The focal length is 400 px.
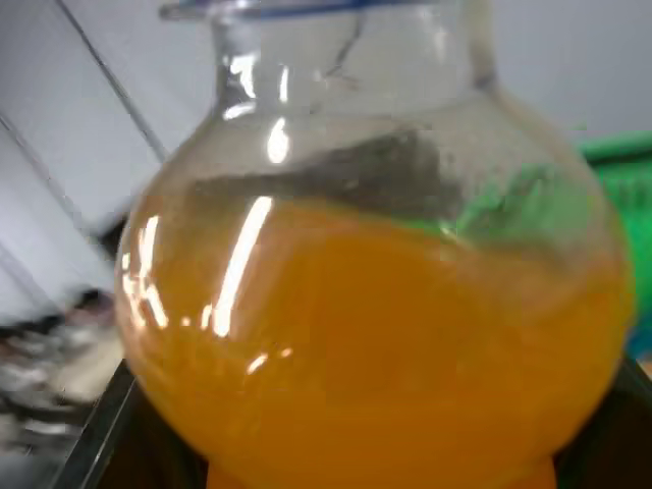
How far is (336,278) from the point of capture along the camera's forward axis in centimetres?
9.3

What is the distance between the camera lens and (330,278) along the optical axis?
9.5 cm

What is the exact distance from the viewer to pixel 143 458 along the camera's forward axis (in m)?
0.064

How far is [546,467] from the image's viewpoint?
7.2 cm

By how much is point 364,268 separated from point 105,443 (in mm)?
59

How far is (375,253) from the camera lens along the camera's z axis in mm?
104

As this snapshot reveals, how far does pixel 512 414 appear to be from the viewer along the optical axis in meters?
0.070

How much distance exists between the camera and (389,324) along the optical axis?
0.075 m

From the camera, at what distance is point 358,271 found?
0.094 metres

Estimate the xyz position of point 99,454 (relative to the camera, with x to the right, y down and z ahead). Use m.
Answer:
(-0.032, 0.030, 0.057)

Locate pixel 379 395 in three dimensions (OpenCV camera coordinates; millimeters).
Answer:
(10, 29, 77)

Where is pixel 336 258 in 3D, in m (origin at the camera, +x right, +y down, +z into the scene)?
(0.003, 0.003, 0.102)

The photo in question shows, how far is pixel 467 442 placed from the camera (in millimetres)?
80
